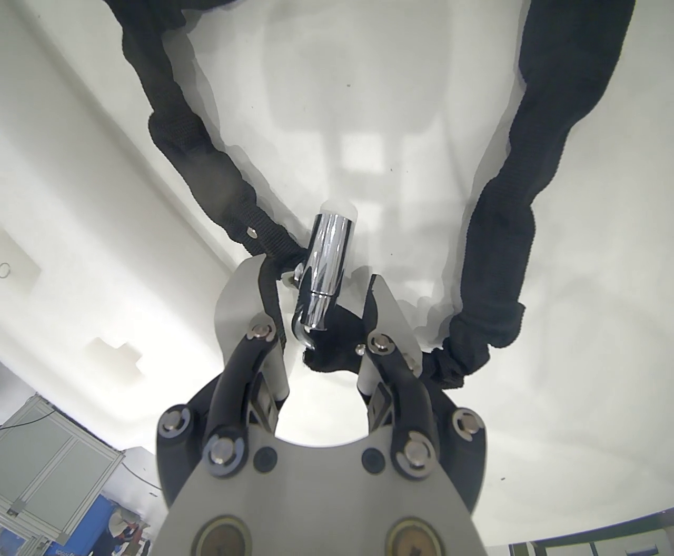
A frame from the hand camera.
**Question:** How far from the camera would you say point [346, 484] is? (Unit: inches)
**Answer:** roughly 2.1 in

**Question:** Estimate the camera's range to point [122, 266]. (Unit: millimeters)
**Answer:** roughly 113 mm

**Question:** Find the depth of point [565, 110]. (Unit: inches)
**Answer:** roughly 3.0 in

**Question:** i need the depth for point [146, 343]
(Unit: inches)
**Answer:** roughly 5.7 in

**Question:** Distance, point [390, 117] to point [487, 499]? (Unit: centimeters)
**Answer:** roughly 33.8 cm

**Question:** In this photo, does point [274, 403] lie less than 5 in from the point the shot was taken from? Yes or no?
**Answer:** yes

